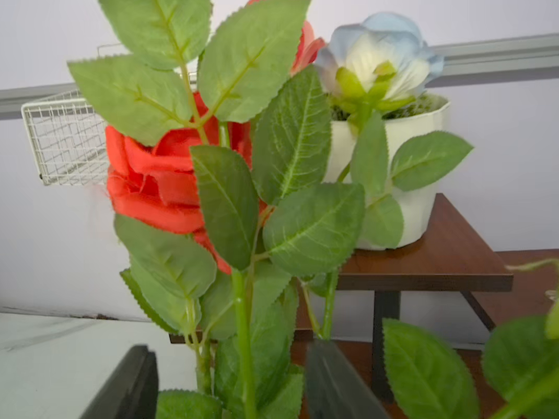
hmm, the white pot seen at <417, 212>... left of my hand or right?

Right.

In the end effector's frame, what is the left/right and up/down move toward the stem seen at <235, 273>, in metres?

0.002 m right; 0.024 m down.

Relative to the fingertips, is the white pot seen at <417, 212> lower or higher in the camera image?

Higher.

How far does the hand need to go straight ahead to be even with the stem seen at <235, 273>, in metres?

Roughly 0.057 m.

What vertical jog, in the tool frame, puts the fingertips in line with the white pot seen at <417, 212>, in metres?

0.091 m down.

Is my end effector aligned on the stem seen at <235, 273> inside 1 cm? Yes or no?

No.

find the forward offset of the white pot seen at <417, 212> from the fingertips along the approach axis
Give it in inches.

Roughly 7.9 in.

